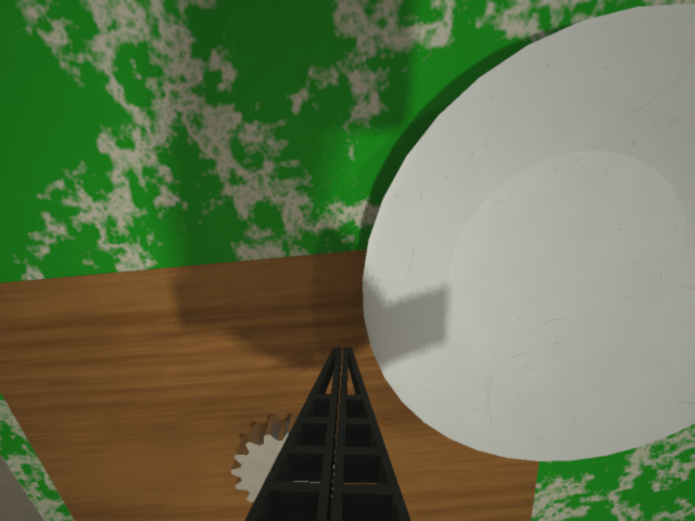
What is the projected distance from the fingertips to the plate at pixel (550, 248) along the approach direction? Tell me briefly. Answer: 1.5 centimeters.
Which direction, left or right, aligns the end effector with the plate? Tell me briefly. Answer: Pretty sure it's right.
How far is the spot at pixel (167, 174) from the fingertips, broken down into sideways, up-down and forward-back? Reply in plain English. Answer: 6.7 centimeters left, 6.7 centimeters up and 1.7 centimeters forward from the fingertips.
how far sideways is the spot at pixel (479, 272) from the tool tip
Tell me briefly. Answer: 5.4 centimeters right, roughly.
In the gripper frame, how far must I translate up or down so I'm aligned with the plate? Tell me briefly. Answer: You need 4.0 centimeters up.
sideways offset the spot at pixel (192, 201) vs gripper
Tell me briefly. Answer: That's 5.9 centimeters left.
